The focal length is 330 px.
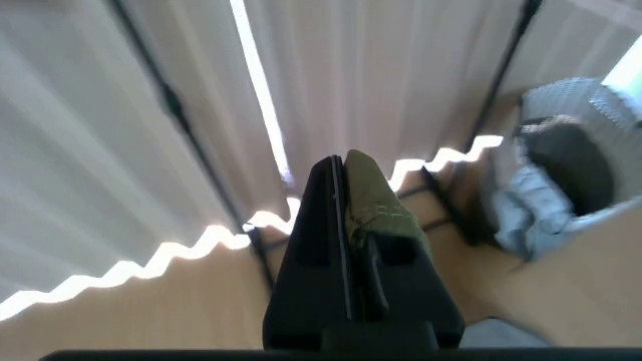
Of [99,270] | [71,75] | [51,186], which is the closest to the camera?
[71,75]

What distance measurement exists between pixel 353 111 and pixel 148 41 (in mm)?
550

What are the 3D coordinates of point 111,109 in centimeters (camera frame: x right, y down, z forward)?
(-44.6, -15.0, 71.9)

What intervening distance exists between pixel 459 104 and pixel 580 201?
0.506m

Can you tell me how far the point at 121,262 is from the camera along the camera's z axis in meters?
1.196

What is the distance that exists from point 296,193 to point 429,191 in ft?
1.720

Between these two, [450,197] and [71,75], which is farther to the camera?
[450,197]

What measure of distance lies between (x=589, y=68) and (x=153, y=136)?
150.5cm

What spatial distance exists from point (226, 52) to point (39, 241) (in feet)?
2.673

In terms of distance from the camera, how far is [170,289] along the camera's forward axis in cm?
121.5

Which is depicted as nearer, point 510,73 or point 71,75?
point 71,75

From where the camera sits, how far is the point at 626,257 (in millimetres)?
1087

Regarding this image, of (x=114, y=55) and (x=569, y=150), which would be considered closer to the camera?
(x=114, y=55)

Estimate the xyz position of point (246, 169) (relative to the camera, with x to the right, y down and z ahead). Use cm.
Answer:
(-22.8, -2.8, 107.1)

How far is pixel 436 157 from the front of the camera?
4.397 feet

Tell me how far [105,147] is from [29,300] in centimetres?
91.7

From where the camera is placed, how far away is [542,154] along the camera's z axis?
1206 mm

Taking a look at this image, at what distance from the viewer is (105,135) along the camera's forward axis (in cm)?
74.0

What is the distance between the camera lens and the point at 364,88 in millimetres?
918

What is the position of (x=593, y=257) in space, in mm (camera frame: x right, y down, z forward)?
(927, 265, 1098)

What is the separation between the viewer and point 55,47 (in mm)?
586

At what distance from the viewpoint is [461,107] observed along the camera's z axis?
1.122m

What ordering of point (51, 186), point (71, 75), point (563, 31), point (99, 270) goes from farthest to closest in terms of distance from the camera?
1. point (99, 270)
2. point (563, 31)
3. point (51, 186)
4. point (71, 75)
